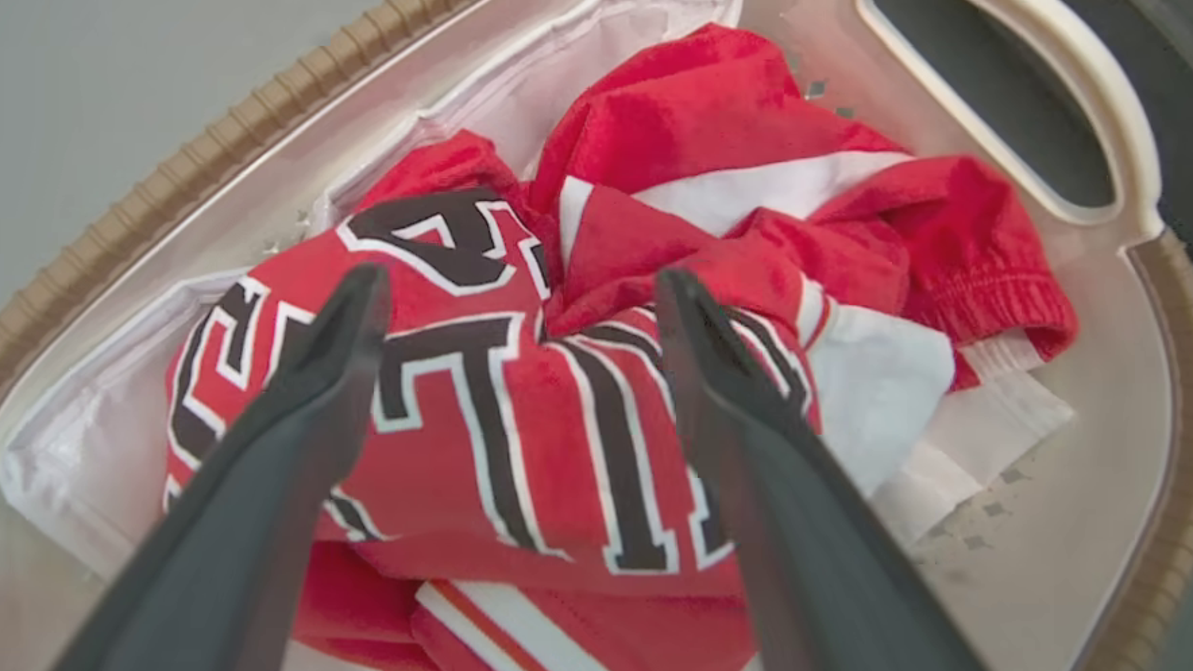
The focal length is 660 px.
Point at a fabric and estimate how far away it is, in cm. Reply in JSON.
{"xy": [524, 585], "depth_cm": 13.8}
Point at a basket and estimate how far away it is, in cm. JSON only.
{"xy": [1058, 560], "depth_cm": 17.3}
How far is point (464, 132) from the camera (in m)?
0.19
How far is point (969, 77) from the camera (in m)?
0.34
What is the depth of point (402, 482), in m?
0.11
